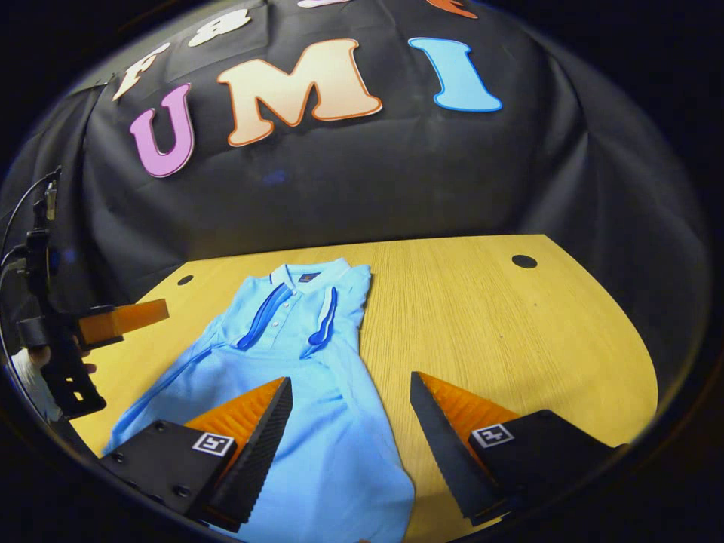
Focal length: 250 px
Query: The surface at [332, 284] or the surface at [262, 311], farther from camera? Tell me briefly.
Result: The surface at [332, 284] is further.
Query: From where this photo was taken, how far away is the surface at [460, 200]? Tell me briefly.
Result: It's roughly 50.3 centimeters from the lens.
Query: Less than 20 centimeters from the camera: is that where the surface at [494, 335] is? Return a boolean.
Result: False
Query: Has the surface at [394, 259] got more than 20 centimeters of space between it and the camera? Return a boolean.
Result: True
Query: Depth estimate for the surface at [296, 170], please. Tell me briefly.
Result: Around 47.8 centimeters.
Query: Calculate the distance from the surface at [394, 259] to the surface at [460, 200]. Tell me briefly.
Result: The distance is about 23.0 centimeters.
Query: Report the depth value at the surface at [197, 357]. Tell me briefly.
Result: I'd say 27.1 centimeters.
